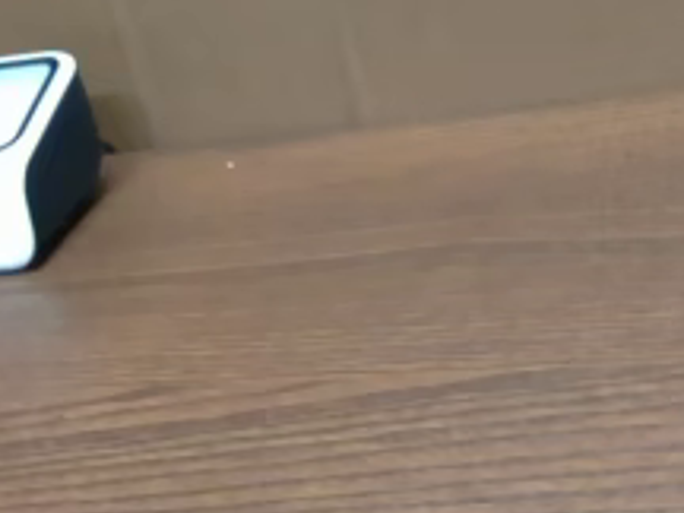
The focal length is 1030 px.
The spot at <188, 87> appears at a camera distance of 67 centimetres.
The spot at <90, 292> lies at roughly 55 centimetres from the camera.
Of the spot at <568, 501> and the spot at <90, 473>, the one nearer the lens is the spot at <568, 501>.
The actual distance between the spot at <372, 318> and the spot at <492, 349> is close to 6 centimetres.
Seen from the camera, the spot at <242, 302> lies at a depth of 50 centimetres.
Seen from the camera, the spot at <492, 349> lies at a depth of 43 centimetres.
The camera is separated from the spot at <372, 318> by 47 centimetres.
